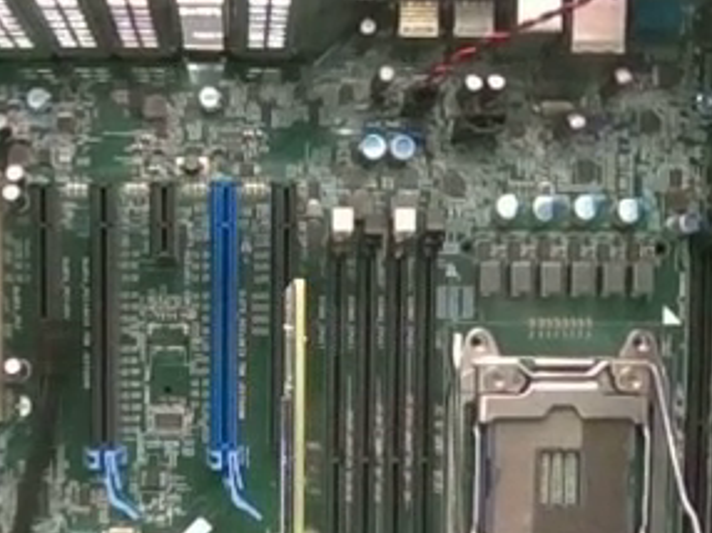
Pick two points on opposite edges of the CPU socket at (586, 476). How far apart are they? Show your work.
Physical size ≈ 7.7 cm
Opposite edges: (446, 476), (668, 476)
Apparent size = 668 - 446 = 222 px
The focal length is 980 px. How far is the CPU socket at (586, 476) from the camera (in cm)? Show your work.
Depth = focal length · physical size / apparent size = 980 · 7.7 / 222 = 34.0 cm
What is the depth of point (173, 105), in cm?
33.5
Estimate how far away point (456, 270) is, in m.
0.337
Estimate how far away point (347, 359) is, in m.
0.337
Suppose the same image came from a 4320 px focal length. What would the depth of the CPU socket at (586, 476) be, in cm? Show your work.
Depth = focal length · physical size / apparent size = 4320 · 7.7 / 222 = 149.8 cm
